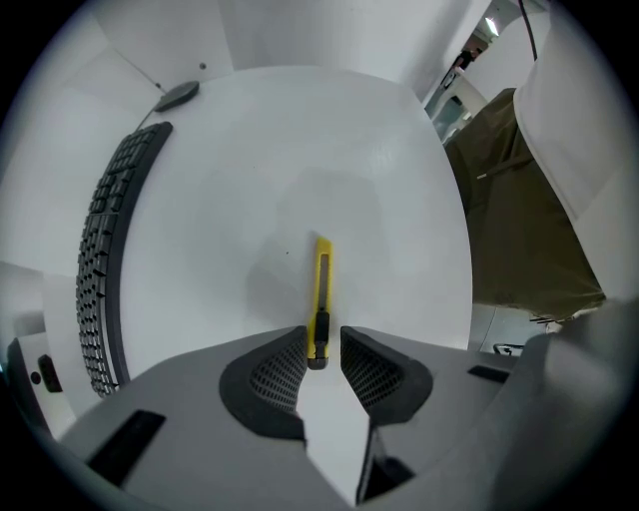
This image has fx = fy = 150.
(1) How far away does pixel (317,195) sit from the point where this was shot, in centimeters? No need to be exact.
Solution: 13 cm
(2) How far is it from pixel (297,127) over to the yellow utility knife seen at (321,284), in centimeters? No need to be exact.
Solution: 17 cm
(3) The white table seen at (251,201) — depth, in centimeters? No need to be exact.
Solution: 12 cm
(4) what is distance of pixel (377,303) to the camera
Report lengths in centimeters. No need to be exact.
Solution: 12 cm
(5) Of pixel (297,127) and the yellow utility knife seen at (321,284), which has the smaller depth?
Solution: the yellow utility knife seen at (321,284)
(6) Taking depth into account, what's the distance between pixel (312,220) and the white table seen at (251,201), in centimeters? No need to be exact.
Solution: 6 cm
(7) how far behind pixel (307,201), depth-wise, is pixel (351,119), in centimeters? No need to be exact.
Solution: 2 cm
